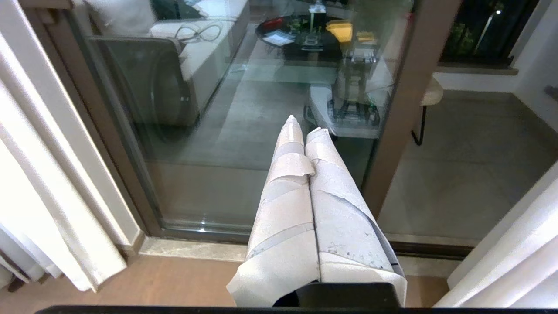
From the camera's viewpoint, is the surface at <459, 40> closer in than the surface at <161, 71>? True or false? false
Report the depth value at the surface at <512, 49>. 7.0 feet
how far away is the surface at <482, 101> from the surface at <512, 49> 1.5 feet
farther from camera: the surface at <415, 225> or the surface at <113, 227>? the surface at <415, 225>
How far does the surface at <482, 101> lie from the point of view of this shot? 7.1 feet
